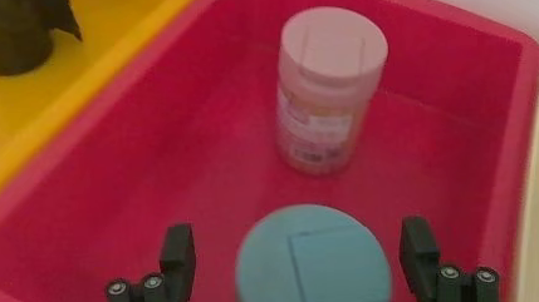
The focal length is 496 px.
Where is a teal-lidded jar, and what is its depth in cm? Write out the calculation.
Pixel: (314, 274)
Edge pixels: (236, 269), (390, 271)
Size in the image = √((390 - 236)² + (271 - 269)²) = 154 px
Actual size ≈ 5.0 cm
Depth = focal length · actual size / size in the image = 496 · 5.0 / 154 = 16.1 cm
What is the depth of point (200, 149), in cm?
28.7
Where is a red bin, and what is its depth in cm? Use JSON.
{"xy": [187, 141], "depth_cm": 28.9}
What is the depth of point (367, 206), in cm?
27.1
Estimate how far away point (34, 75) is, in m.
0.319
